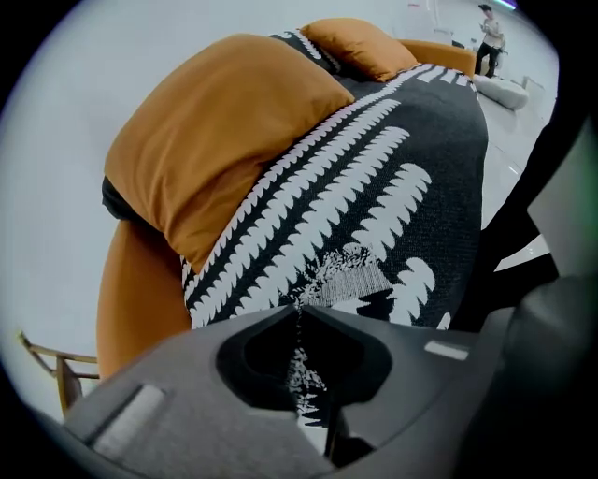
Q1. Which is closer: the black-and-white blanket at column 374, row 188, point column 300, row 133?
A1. the black-and-white blanket at column 374, row 188

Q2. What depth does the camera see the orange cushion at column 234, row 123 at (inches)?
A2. 6.8 in

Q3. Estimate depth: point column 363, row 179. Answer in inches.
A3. 6.8 in

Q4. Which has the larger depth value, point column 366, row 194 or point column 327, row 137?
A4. point column 327, row 137

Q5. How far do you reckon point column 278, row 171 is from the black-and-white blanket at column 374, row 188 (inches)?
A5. 6.3 in

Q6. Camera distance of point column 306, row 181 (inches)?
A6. 8.0 in

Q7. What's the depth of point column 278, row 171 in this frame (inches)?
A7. 9.2 in

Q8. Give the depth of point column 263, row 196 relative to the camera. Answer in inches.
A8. 8.8 in

